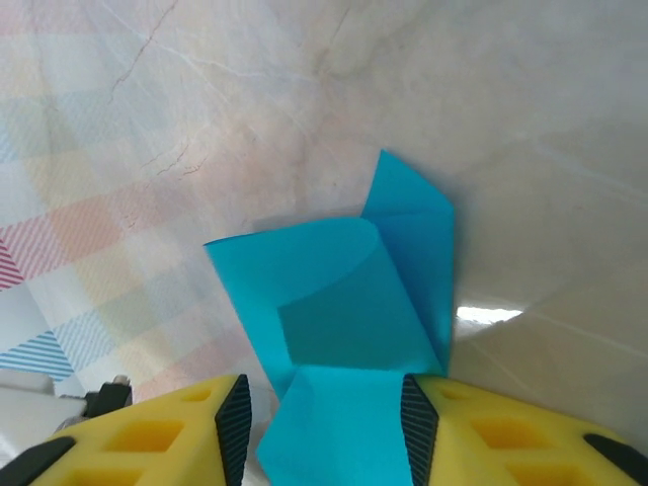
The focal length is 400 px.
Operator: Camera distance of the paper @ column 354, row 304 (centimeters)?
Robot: That's 9.1 cm.
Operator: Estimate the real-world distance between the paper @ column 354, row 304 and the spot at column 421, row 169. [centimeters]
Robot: I get 3.6 cm.
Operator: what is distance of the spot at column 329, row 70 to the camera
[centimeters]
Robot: About 7.3 cm from the camera.
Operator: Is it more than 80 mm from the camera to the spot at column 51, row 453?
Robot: no
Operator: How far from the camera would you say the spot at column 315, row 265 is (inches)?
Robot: The camera is 3.8 in from the spot at column 315, row 265.
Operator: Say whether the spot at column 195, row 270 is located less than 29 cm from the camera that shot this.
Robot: yes
